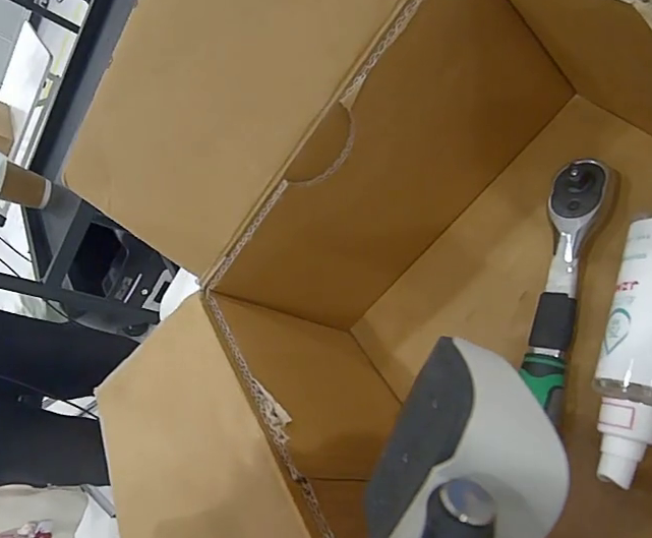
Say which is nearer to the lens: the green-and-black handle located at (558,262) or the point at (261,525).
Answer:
point at (261,525)
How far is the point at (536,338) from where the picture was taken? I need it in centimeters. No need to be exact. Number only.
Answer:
32
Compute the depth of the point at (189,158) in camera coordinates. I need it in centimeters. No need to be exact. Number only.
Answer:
30
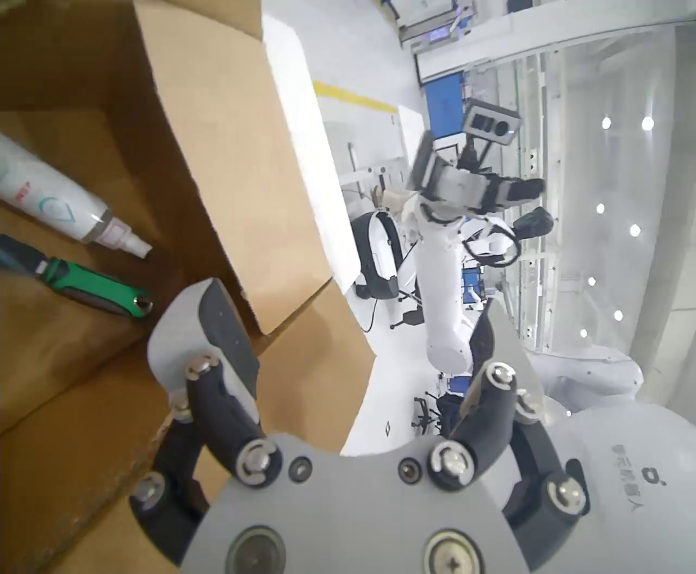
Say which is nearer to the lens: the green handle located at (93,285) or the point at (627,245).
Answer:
green handle located at (93,285)
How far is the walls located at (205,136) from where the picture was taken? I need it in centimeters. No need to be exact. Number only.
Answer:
17
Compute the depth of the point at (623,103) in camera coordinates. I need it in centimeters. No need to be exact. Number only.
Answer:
385
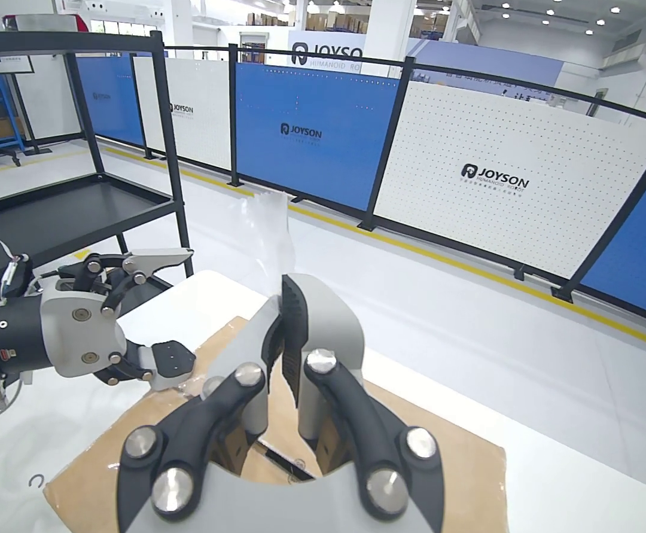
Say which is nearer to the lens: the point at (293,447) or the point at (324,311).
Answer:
point at (324,311)
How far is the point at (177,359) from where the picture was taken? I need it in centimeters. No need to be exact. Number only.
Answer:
28
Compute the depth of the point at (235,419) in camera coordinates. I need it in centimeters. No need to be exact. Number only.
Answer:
7
